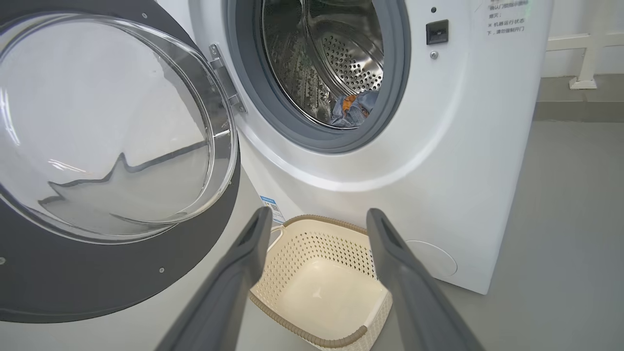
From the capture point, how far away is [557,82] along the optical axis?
744 millimetres

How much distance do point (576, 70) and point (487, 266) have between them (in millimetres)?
817

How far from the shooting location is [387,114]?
0.312 m

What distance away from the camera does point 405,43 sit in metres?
0.256

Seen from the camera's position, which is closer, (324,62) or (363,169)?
(363,169)

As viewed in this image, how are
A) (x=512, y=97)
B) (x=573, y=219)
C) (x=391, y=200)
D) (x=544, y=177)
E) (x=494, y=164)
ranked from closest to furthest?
(x=512, y=97) → (x=494, y=164) → (x=391, y=200) → (x=573, y=219) → (x=544, y=177)

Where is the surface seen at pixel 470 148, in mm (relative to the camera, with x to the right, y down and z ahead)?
(176, -29, 263)

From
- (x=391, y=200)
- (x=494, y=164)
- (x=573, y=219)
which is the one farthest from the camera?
(x=573, y=219)

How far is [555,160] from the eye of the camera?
0.592 metres

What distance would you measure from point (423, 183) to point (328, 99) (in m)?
0.363

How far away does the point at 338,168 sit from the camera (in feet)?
1.409

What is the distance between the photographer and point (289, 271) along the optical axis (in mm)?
553

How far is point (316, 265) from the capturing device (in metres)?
0.572

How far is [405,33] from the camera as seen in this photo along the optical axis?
249mm

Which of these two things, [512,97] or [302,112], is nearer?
[512,97]

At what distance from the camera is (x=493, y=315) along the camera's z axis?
1.218 ft

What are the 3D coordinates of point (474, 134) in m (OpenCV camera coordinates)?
(0.173, -0.043, 0.252)

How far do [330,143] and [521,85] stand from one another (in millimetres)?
254

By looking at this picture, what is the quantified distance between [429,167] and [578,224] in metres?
0.411

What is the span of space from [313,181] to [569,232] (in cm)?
50.5

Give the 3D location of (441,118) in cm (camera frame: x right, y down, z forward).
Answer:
(14.7, -6.4, 26.9)

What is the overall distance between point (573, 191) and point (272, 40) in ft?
2.398
